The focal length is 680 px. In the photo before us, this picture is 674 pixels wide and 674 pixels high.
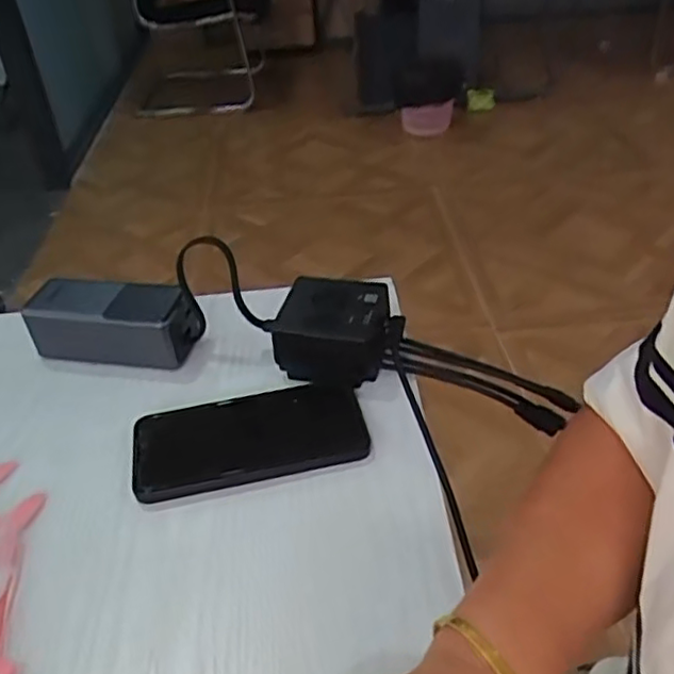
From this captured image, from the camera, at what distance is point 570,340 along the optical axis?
170.8cm

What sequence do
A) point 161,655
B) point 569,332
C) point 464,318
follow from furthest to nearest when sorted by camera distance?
point 464,318
point 569,332
point 161,655

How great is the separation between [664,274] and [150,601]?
6.025 ft

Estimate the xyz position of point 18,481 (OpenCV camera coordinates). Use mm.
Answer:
(-216, 99, 465)

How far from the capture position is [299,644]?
363mm

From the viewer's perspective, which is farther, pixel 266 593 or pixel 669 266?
pixel 669 266

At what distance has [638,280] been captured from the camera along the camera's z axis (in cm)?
190.1

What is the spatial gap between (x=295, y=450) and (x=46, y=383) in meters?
0.23

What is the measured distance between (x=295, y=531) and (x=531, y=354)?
132.8 cm

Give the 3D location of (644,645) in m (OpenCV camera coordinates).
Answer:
(0.132, 0.132, 0.293)

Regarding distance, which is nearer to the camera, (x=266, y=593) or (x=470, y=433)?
(x=266, y=593)

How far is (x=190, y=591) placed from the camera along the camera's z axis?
39.0 cm

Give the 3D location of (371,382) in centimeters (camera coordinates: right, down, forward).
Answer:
(2.6, 3.5, 52.2)

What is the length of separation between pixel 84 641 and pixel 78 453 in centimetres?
15.0

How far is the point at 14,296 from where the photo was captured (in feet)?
6.47

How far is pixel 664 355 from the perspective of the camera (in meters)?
0.32

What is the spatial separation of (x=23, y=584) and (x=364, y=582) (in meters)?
0.20

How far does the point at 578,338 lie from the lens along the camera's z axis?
67.74 inches

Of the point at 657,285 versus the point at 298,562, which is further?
the point at 657,285

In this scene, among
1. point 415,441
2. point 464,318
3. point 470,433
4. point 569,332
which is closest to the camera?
point 415,441

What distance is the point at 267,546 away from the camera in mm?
415

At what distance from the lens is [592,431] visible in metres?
0.38

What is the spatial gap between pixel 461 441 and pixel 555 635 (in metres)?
1.24
